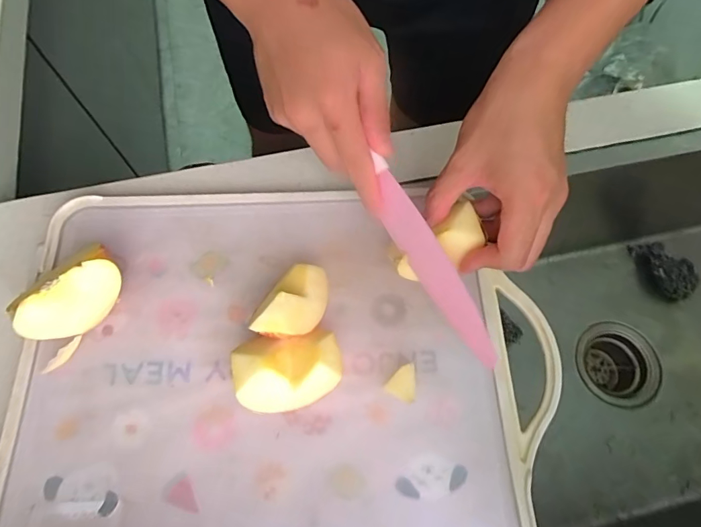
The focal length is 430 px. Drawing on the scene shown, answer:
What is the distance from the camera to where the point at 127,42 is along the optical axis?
127.7cm

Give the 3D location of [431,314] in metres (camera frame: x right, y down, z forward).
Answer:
(0.066, 0.041, 0.347)

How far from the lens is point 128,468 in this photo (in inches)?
11.95

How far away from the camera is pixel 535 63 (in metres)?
0.27

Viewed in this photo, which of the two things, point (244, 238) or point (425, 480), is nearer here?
point (425, 480)

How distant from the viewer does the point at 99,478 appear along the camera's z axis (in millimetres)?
302

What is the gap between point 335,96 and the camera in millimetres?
273

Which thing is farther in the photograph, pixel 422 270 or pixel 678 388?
pixel 678 388

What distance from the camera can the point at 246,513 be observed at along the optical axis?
0.964ft

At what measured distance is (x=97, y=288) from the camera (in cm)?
31.9

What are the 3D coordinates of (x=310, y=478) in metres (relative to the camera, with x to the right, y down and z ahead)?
(-0.028, 0.153, 0.303)

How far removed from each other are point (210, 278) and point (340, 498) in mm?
195

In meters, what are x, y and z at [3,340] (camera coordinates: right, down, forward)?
(-0.291, 0.064, 0.358)

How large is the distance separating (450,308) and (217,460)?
20.1 centimetres

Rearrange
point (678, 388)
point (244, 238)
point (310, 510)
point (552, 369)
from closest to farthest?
point (310, 510), point (552, 369), point (244, 238), point (678, 388)

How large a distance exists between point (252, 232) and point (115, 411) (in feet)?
0.56

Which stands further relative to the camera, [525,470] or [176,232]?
[176,232]

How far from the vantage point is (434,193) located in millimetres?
319

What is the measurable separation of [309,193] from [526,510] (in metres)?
0.29

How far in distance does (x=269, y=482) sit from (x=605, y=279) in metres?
0.54

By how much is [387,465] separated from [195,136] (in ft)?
4.56

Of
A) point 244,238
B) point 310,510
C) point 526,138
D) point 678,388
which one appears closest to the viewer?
point 526,138

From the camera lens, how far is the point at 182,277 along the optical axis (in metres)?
0.35
